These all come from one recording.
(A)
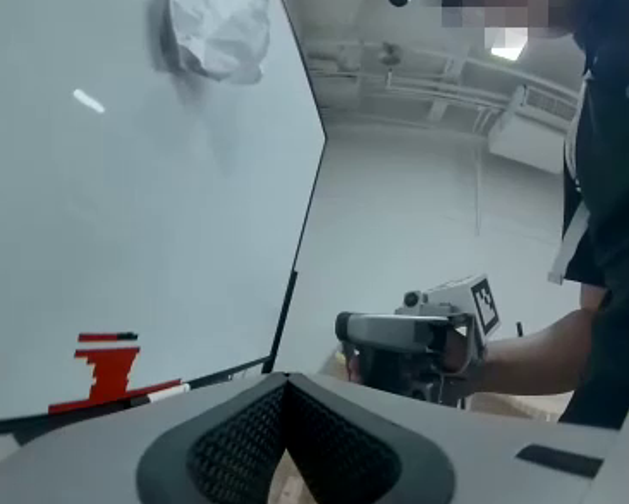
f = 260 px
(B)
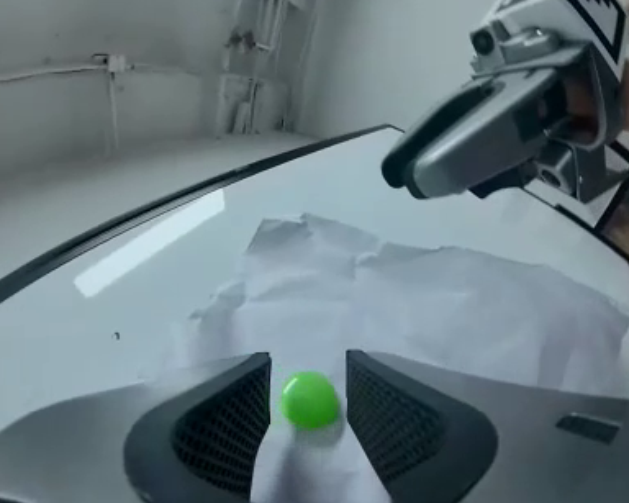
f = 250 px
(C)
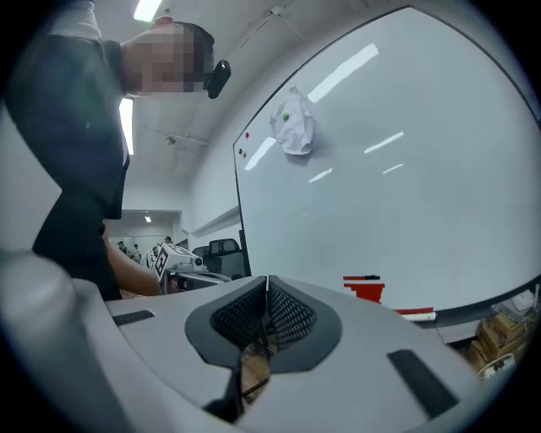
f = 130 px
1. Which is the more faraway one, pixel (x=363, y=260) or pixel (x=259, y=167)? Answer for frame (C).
Pixel (x=259, y=167) is more distant.
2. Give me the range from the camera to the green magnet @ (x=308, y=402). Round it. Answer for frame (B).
Depth: 4 in.
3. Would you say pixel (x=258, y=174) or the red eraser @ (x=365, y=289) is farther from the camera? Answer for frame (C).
Probably pixel (x=258, y=174).
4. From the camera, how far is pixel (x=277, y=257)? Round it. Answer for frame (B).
Approximately 7 in.
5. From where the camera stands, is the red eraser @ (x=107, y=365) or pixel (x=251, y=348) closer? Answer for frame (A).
The red eraser @ (x=107, y=365) is closest.
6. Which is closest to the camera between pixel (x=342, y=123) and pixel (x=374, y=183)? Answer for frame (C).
Closer: pixel (x=374, y=183)
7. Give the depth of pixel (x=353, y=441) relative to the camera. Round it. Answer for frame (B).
I'd say 4 in.
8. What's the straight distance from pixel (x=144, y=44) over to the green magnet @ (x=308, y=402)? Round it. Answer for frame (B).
About 72 in.
